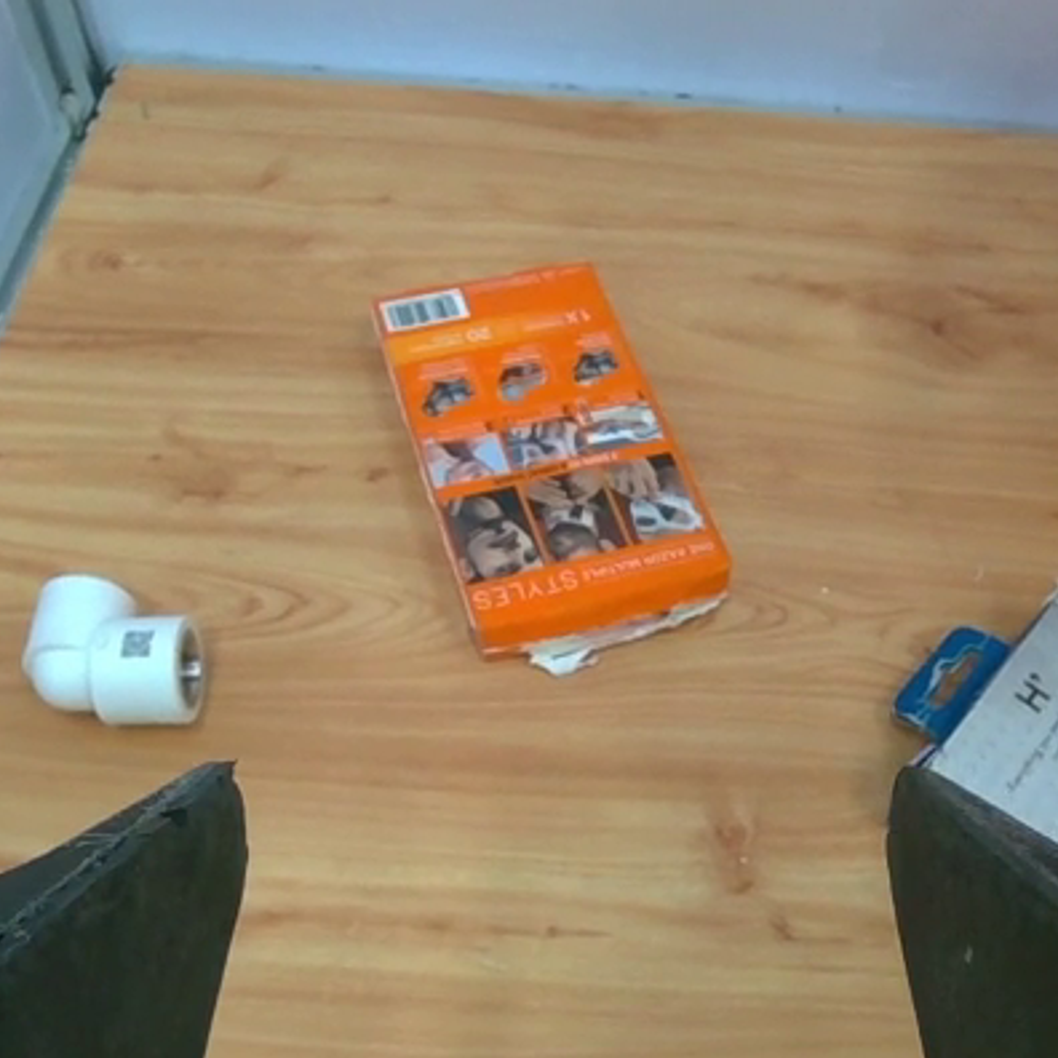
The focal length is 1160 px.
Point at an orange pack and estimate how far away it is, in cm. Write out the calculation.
Location: (583, 541)
Edges: (433, 499), (667, 422)
Size in pixels = sqrt((667 - 433)^2 + (499 - 422)^2) = 246 px
Physical size: about 9.9 cm
Depth = focal length * physical size / size in pixels = 1160 * 9.9 / 246 = 46.7 cm
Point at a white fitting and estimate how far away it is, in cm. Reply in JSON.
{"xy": [110, 666], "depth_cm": 38.4}
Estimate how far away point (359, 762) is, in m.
0.409
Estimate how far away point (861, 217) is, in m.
0.573
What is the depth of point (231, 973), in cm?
36.9
